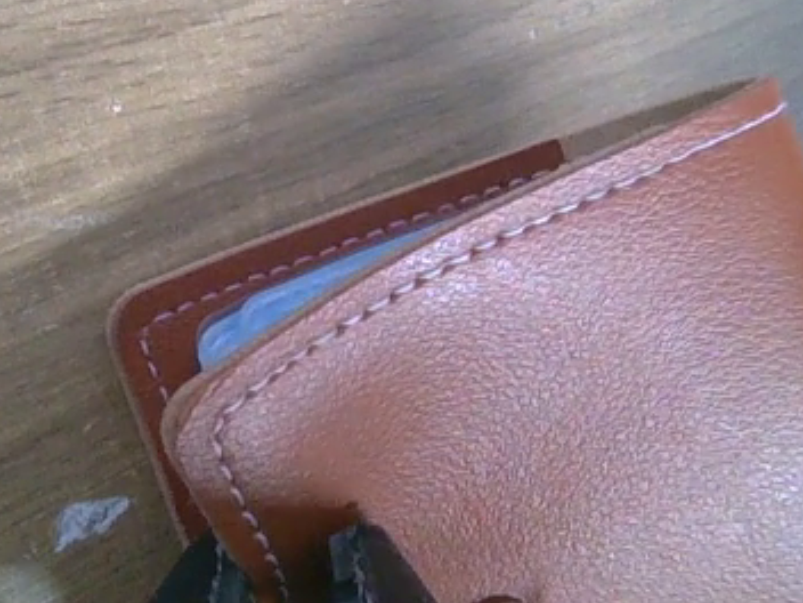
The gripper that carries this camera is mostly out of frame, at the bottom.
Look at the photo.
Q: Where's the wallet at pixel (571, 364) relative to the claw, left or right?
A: Right.
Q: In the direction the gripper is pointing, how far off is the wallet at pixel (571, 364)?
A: ~8 millimeters.
